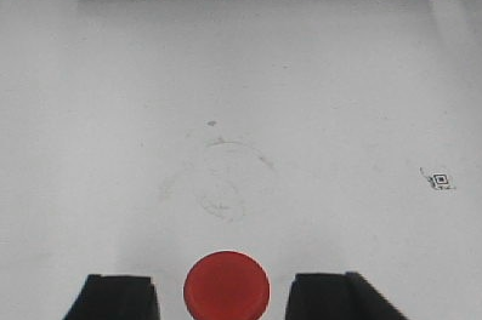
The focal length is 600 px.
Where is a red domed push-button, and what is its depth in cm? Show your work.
Pixel: (227, 285)
Edge pixels: (183, 292), (268, 292)
Apparent size = 268 - 183 = 85 px
Real size ≈ 3.8 cm
Depth = focal length × real size / apparent size = 600 × 3.8 / 85 = 26.8 cm
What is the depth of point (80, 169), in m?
0.408
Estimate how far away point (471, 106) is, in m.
0.442
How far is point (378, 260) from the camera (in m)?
0.364
